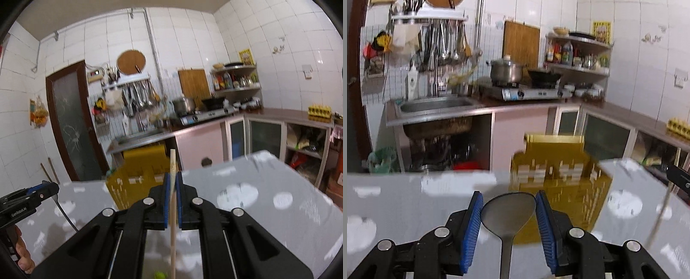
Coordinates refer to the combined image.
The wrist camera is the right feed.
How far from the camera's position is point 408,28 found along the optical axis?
0.98 metres

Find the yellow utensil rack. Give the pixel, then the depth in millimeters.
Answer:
(558, 175), 336 millimeters

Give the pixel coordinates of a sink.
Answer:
(436, 106)

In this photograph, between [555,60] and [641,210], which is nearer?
[641,210]

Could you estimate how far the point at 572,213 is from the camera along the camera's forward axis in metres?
0.28

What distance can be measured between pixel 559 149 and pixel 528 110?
42.60 inches

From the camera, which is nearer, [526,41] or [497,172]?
[497,172]

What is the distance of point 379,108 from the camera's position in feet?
3.82

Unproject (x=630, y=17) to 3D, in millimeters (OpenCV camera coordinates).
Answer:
(1228, -1329, 1520)

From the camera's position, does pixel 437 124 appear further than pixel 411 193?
Yes

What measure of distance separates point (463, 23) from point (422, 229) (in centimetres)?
150.0

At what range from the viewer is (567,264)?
6.2cm

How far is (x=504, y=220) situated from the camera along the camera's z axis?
113 mm

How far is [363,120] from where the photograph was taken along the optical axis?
43.69 inches

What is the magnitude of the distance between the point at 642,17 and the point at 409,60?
2.24 m

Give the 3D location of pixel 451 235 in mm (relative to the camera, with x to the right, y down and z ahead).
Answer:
(-28, 41, 72)

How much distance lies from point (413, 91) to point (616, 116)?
1.57 meters

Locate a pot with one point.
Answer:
[506,70]

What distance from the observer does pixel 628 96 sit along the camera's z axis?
180.6cm

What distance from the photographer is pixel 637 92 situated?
1714 mm

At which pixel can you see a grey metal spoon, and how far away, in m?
(508, 216), 0.115 m
